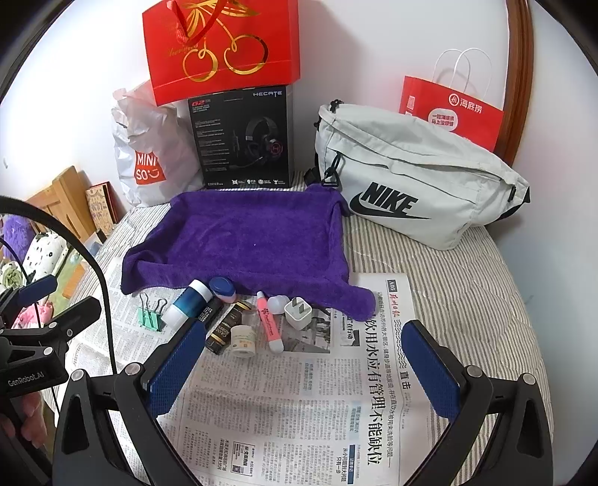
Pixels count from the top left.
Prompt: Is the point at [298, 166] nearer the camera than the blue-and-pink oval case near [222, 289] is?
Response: Nope

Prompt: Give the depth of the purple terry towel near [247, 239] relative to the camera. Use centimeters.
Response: Approximately 38 centimeters

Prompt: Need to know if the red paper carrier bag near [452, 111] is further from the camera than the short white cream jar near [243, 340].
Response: Yep

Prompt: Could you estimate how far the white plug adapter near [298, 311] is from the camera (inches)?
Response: Approximately 10 inches

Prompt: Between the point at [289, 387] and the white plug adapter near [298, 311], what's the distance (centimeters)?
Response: Approximately 9 centimeters

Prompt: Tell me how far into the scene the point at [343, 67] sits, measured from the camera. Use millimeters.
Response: Approximately 366 millimeters

